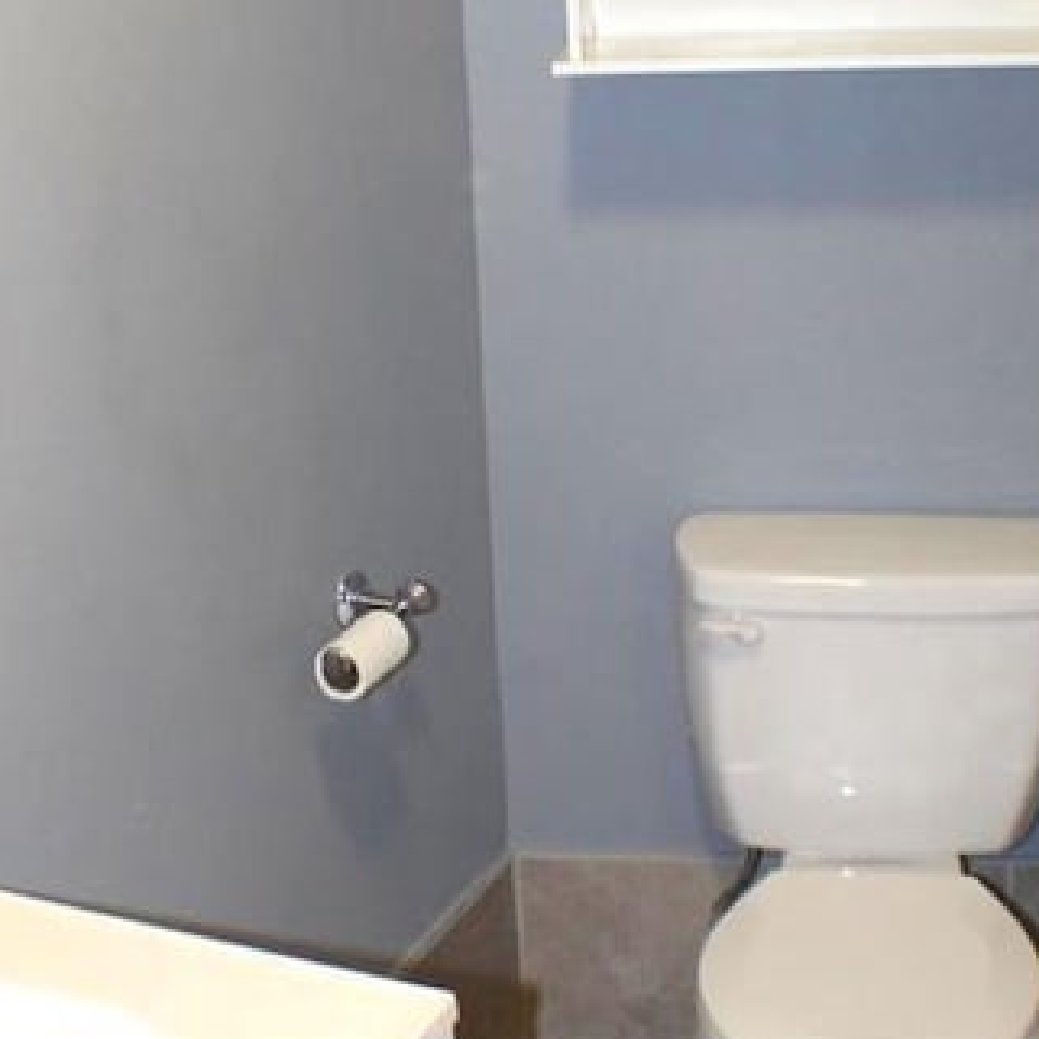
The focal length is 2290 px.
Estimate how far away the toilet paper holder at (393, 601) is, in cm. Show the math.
Edge pixels: (335, 600), (439, 595)
Physical size ≈ 11.3 cm
Size in pixels = sqrt((439 - 335)^2 + (600 - 595)^2) = 104 px
Distance = focal length * physical size / size in pixels = 2290 * 11.3 / 104 = 248.8 cm
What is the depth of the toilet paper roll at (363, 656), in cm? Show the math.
Edge pixels: (320, 695), (405, 618)
Physical size ≈ 11.9 cm
Size in pixels = sqrt((405 - 320)^2 + (695 - 618)^2) = 115 px
Distance = focal length * physical size / size in pixels = 2290 * 11.9 / 115 = 237.0 cm
